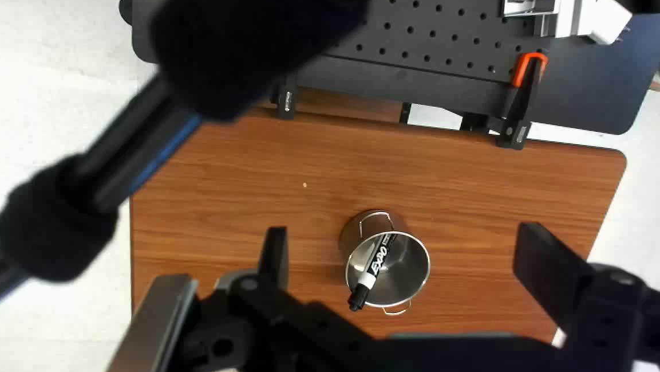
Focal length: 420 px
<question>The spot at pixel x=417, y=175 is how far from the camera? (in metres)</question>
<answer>0.505 metres</answer>
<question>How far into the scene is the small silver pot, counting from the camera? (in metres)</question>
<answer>0.490 metres</answer>
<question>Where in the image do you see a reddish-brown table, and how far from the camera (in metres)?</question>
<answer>x=467, y=195, 0.525 metres</answer>
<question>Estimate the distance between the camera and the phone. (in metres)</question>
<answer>No phone in this image</answer>
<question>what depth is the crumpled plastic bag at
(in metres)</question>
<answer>Can't see any crumpled plastic bag</answer>
